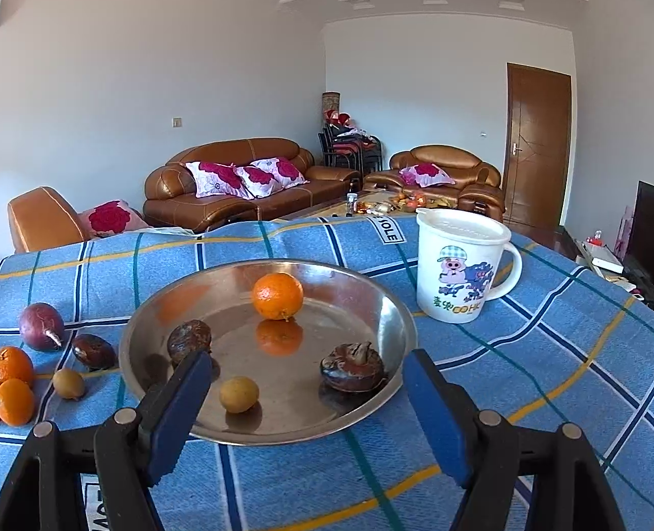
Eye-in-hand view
From the camera, how far is the point at (462, 53) (m)? Tell me briefly. 3.1 m.
Let me know the depth of the point at (391, 266). In m, please. Answer in a sentence. It's about 0.4 m away.
the depth at the point at (441, 143) (m)? Answer in a sentence. I'd estimate 3.7 m.
Identify whichever of the point at (421, 518) and the point at (332, 140) lies farther from the camera. Answer in a sentence. That's the point at (332, 140).
From where this photo was taken, how far away is the point at (303, 194) (m)? Answer in a sentence. I'd estimate 2.7 m.
